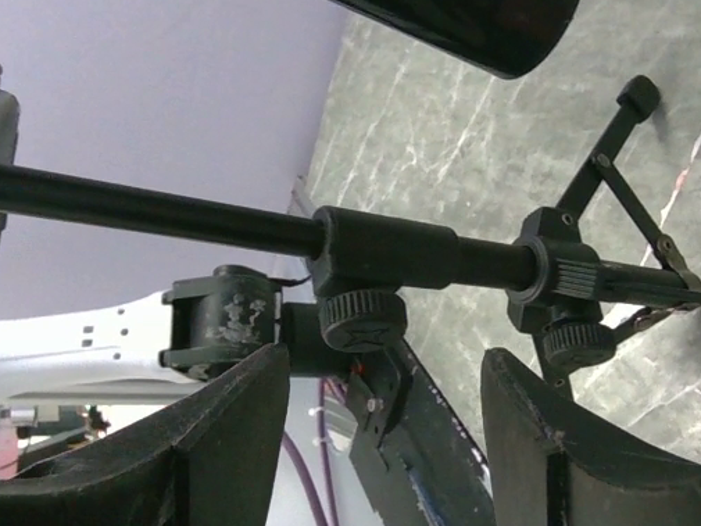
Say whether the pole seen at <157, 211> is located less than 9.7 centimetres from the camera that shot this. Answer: nope
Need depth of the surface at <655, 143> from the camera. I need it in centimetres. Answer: 25.4 centimetres
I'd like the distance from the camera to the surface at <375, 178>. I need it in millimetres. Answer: 539 millimetres
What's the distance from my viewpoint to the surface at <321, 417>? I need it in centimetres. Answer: 57.6 centimetres
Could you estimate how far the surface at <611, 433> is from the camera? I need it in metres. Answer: 0.085 metres
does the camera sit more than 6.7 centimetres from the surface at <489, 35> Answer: yep
